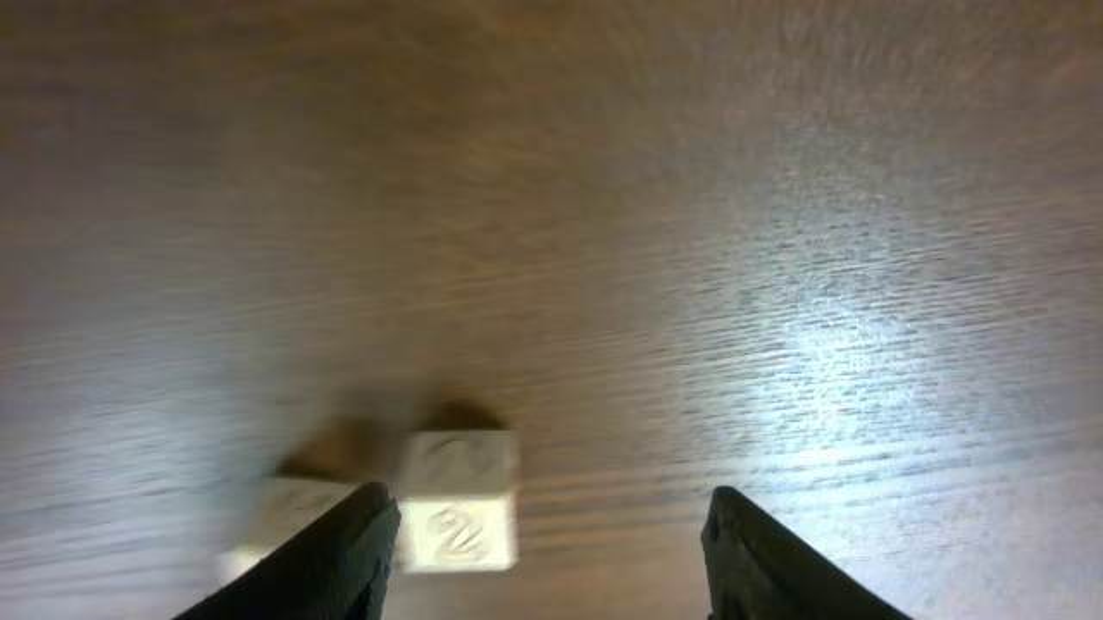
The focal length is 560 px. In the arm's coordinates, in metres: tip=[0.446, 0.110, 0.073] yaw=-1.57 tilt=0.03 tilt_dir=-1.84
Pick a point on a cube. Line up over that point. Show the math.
Cube: at (457, 536)
Going straight down, the gripper lands at: (539, 311)
Gap right in the image ≈ -0.025 m
Gap up in the image ≈ -0.061 m
Image right, in the arm's axes = (cos(yaw), sin(yaw)) = (cos(-1.57), sin(-1.57)) = (0.001, -1.000)
Image up, in the arm's axes = (-sin(yaw), cos(yaw)) = (1.000, 0.001)
Move = gap right * image right + gap up * image up = -0.025 * (0.001, -1.000) + (-0.061) * (1.000, 0.001) = (-0.061, 0.025) m
Target = tip + move = (0.446, 0.110) + (-0.061, 0.025) = (0.385, 0.135) m
Length of the move = sqrt((-0.061)^2 + 0.025^2) = 0.066 m
Lined up before moving (within 0.02 m)? 0.066 >= 0.02, so no
